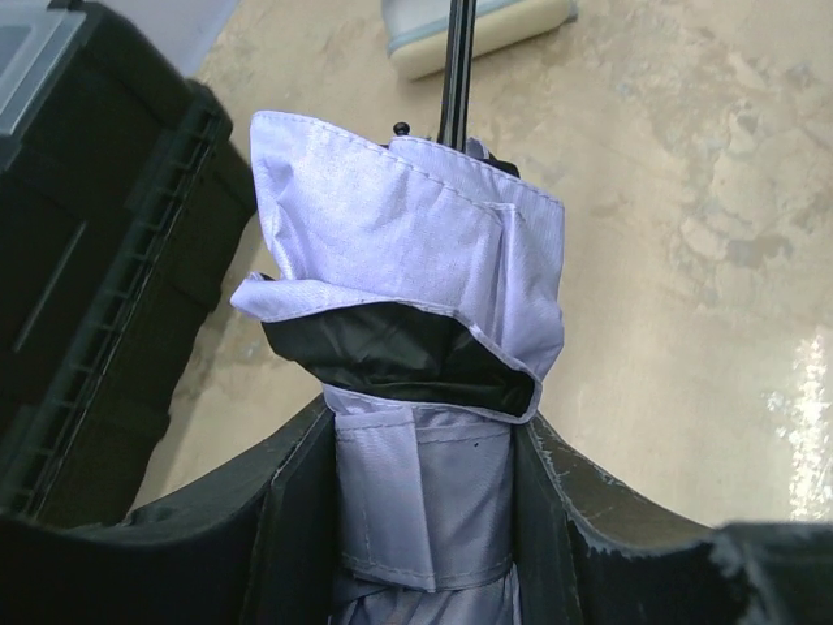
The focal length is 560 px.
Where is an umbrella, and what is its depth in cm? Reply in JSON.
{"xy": [406, 306], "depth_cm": 10.3}
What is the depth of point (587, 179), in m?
0.486
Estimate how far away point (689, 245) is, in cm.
44.1
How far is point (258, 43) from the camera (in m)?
0.660
